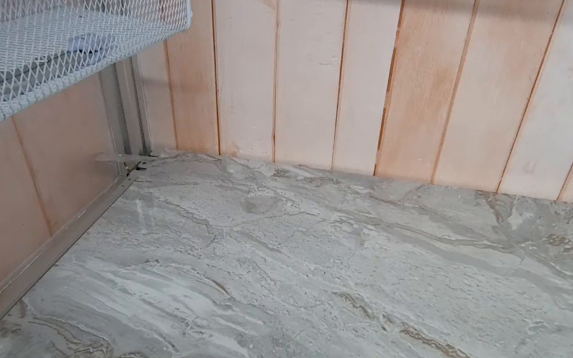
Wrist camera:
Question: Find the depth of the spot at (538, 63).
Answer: approx. 41.9cm

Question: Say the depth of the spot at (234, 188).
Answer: approx. 41.7cm

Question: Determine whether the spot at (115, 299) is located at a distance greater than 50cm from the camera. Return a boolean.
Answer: false

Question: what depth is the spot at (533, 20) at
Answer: approx. 40.7cm

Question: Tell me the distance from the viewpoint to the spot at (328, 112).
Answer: approx. 47.7cm

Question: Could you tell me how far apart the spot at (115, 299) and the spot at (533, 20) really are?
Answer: approx. 42.5cm

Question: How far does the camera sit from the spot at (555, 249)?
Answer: approx. 35.0cm

